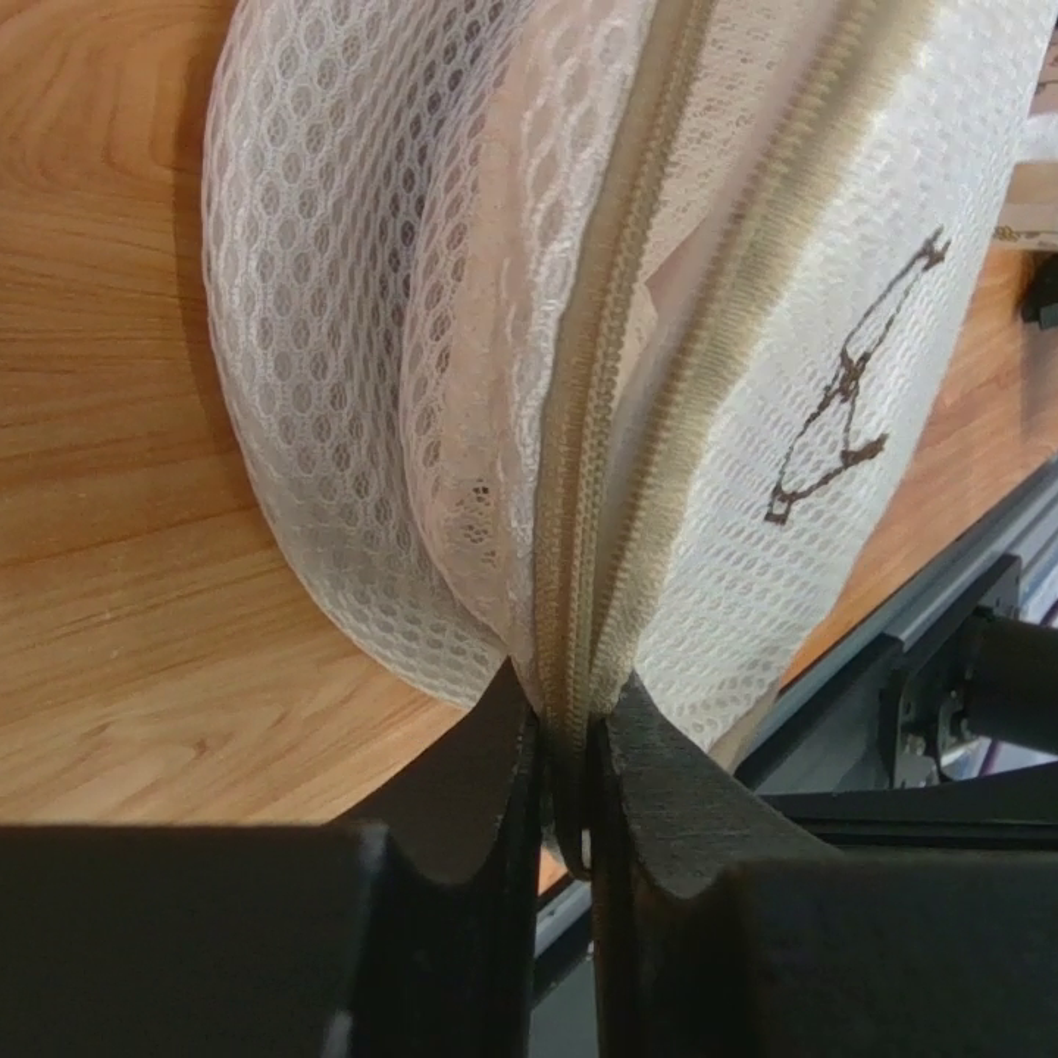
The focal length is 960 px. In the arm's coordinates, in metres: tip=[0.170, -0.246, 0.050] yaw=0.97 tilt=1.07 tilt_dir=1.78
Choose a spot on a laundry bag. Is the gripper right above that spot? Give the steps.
Laundry bag: pixel (369, 332)
Where the gripper would land: (371, 609)
Error right in the image ≈ -0.022 m
Error up in the image ≈ 0.049 m
Image right, in the arm's axes = (cos(yaw), sin(yaw)) = (cos(0.97), sin(0.97)) = (0.565, 0.825)
Image up, in the arm's axes = (-sin(yaw), cos(yaw)) = (-0.825, 0.565)
Move = error right × image right + error up × image up = -0.022 × (0.565, 0.825) + 0.049 × (-0.825, 0.565) = (-0.053, 0.010) m
New position = tip + move = (0.170, -0.246) + (-0.053, 0.010) = (0.117, -0.236) m
Distance to move = √((-0.053)² + 0.010²) = 0.054 m
Lined up (within 0.02 m)? 0.054 ≥ 0.02, so no
